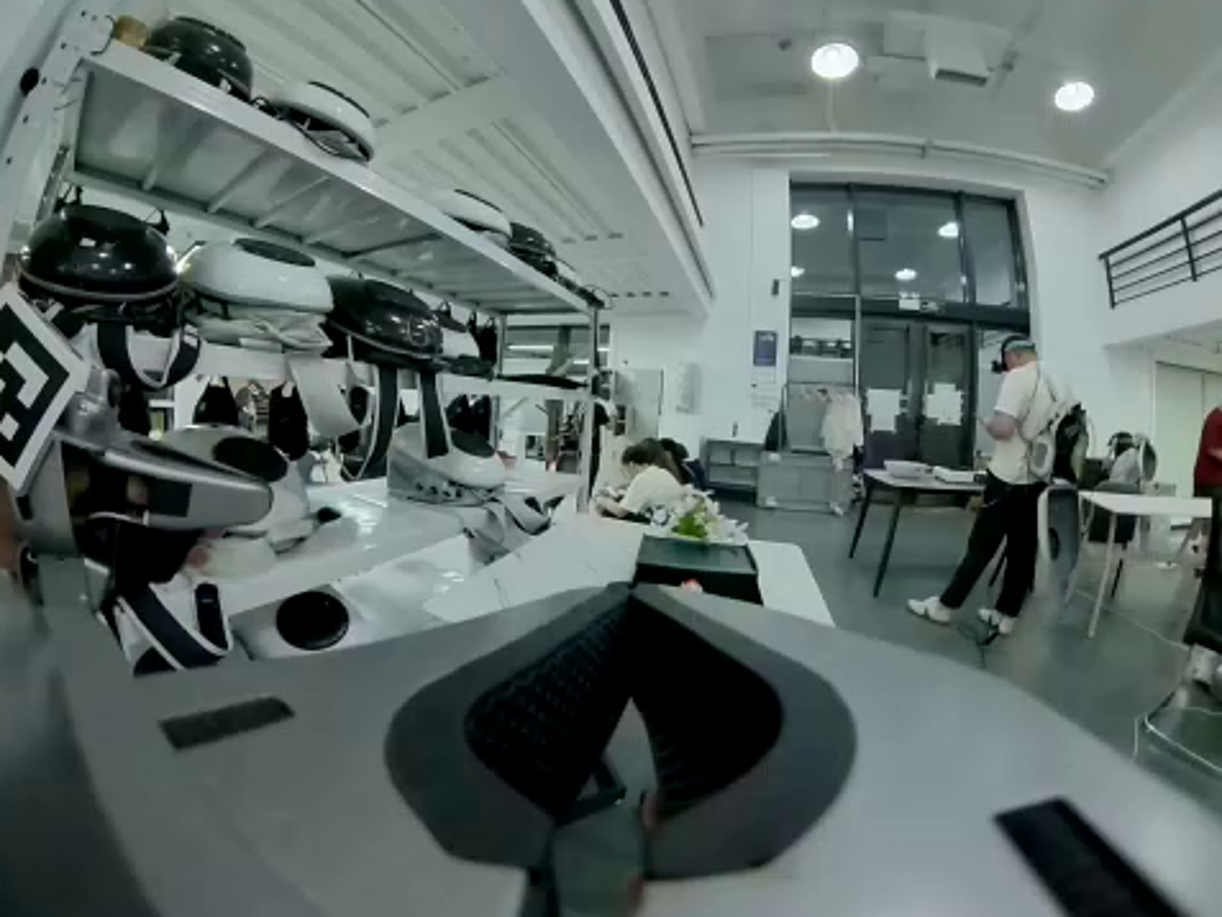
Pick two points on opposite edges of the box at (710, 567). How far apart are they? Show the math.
Actual size ≈ 23.8 cm
Edge pixels: (637, 556), (756, 574)
Size in the image = √((756 - 637)² + (574 - 556)²) = 120 px
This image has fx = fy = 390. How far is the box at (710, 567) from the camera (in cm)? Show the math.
Distance from the camera = focal length · actual size / size in the image = 390 · 23.8 / 120 = 77.3 cm
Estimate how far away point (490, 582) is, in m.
0.692
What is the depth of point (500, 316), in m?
2.113
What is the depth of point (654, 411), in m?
4.828
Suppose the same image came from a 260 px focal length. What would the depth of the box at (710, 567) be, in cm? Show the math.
Distance from the camera = focal length · actual size / size in the image = 260 · 23.8 / 120 = 51.6 cm
